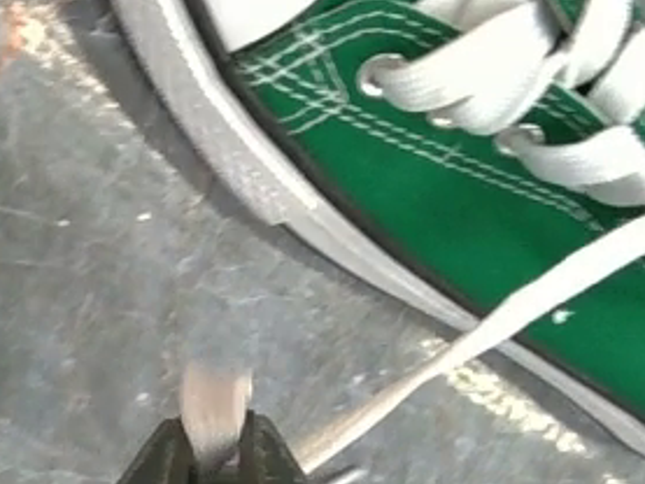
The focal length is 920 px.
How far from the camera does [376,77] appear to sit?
0.565ft

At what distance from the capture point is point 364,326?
8.94 inches

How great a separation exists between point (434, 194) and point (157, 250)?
59 millimetres

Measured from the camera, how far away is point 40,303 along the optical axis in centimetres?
18.2

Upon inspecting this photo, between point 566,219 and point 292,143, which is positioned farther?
point 566,219

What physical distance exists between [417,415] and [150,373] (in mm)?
78

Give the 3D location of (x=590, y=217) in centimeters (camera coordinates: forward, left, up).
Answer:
(20.7, -5.8, 0.5)

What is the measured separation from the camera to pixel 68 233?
0.603ft

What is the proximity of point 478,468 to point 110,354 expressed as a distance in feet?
0.376

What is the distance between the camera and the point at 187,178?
19.7cm

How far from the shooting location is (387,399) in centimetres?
23.0

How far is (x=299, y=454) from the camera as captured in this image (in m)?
0.220

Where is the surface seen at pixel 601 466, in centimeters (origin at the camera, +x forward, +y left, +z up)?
(28.1, -8.4, -6.8)

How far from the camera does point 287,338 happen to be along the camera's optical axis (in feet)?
0.706

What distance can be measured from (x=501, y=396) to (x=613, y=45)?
0.109 metres

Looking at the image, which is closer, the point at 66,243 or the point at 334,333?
the point at 66,243

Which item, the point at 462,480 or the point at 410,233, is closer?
the point at 410,233

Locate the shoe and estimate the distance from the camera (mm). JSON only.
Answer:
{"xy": [492, 112], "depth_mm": 175}
